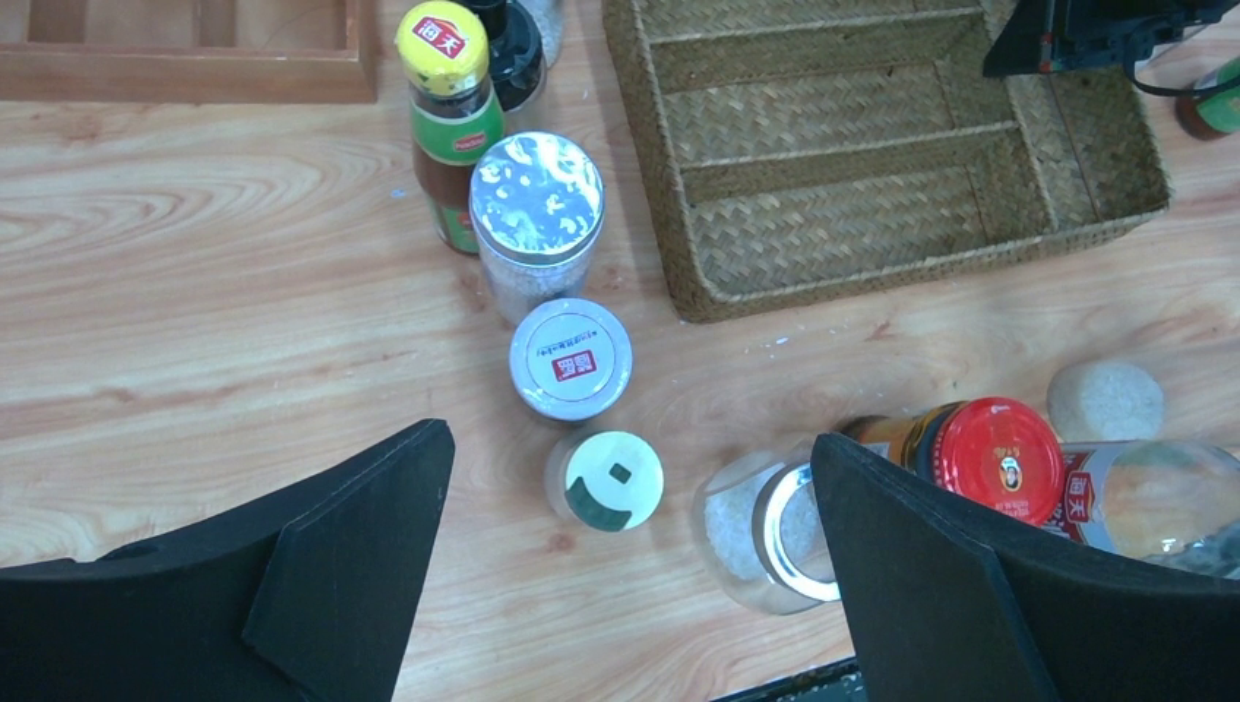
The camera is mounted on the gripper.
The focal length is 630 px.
Tell me if the white-lidded jar at (571, 351) is wider than 3 centimeters.

Yes

Need depth of the woven tray from the camera. In centimeters, please. Tell me briefly.

Approximately 44 centimeters.

How far is the white-lidded jar at (571, 351) from me, looking through this camera, in centimeters? Answer in a sentence.

The white-lidded jar at (571, 351) sits about 31 centimeters away.

